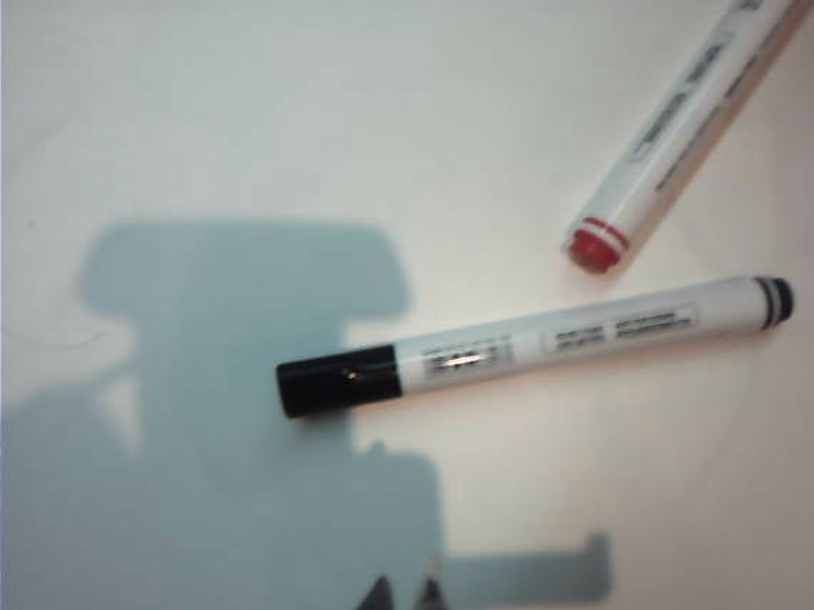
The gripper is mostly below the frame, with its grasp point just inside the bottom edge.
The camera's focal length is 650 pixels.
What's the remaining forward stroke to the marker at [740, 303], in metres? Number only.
0.101

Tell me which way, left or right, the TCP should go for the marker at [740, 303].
right

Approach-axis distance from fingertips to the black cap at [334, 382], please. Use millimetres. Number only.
78

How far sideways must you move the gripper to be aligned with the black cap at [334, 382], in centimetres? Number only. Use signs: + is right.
-2.7

